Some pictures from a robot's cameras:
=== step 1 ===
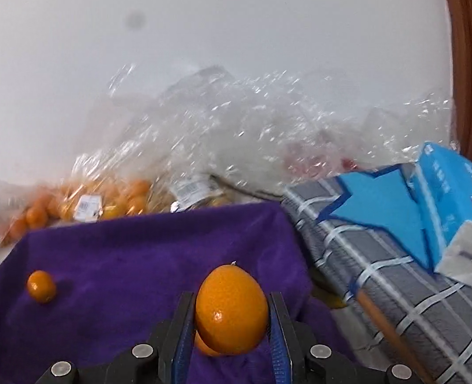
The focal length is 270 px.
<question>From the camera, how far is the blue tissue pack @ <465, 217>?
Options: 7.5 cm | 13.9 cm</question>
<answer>13.9 cm</answer>
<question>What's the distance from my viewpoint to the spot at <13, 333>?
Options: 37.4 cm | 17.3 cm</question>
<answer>17.3 cm</answer>
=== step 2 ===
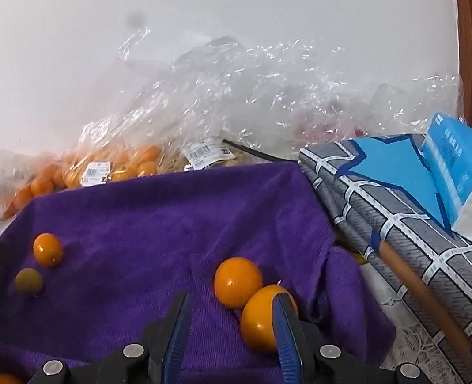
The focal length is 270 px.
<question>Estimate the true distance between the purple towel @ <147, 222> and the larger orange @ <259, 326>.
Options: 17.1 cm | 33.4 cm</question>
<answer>17.1 cm</answer>
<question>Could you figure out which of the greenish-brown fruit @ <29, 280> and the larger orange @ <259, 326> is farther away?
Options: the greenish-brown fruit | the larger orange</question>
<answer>the greenish-brown fruit</answer>
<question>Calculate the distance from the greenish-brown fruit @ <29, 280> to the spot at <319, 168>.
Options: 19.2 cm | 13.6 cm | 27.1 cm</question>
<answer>27.1 cm</answer>
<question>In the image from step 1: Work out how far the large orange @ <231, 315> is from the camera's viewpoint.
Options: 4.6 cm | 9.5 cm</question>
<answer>9.5 cm</answer>
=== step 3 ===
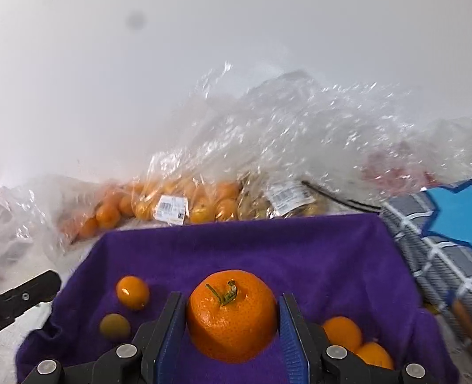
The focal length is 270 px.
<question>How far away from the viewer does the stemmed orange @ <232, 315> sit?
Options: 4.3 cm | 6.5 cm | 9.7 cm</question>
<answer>9.7 cm</answer>
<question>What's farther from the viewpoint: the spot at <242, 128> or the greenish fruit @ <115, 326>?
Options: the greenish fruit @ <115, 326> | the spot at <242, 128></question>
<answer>the spot at <242, 128></answer>
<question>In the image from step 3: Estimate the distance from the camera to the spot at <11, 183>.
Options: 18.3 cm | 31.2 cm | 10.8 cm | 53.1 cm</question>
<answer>53.1 cm</answer>
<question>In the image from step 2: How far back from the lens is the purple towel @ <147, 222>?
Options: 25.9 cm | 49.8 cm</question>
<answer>25.9 cm</answer>
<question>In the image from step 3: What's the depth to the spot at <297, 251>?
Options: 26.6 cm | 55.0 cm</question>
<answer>26.6 cm</answer>
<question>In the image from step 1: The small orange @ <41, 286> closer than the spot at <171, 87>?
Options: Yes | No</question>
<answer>Yes</answer>
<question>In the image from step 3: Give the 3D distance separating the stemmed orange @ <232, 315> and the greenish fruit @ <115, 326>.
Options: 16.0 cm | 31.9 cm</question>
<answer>16.0 cm</answer>
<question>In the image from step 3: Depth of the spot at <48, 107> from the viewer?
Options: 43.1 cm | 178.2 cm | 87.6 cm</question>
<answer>43.1 cm</answer>
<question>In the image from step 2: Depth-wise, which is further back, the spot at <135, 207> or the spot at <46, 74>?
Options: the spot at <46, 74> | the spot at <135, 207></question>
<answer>the spot at <46, 74></answer>
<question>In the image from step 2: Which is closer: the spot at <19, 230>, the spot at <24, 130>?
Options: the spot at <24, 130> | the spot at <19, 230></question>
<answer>the spot at <19, 230></answer>
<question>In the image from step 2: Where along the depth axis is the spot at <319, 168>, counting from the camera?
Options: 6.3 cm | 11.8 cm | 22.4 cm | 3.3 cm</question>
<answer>22.4 cm</answer>
